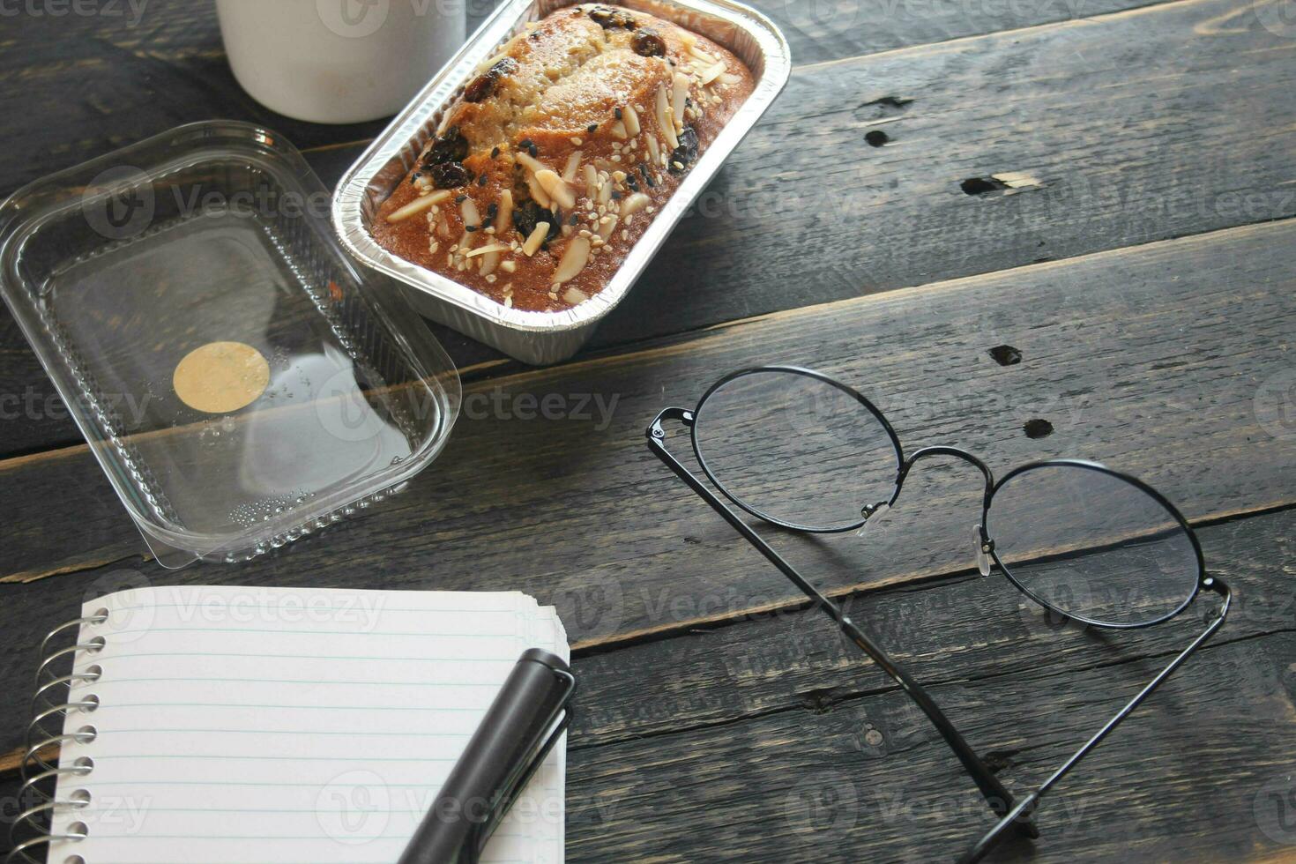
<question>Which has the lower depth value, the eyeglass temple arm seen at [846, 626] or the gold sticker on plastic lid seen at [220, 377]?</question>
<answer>The eyeglass temple arm.</answer>
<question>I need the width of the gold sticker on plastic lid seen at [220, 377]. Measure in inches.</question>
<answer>1.0 inches.</answer>
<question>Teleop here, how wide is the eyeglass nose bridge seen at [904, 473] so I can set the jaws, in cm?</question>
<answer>2.2 centimeters.</answer>
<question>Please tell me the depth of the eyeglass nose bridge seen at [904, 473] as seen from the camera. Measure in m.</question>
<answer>0.356 meters.</answer>
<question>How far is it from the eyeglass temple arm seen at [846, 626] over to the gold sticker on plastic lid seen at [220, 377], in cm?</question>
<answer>16.7 centimeters.</answer>
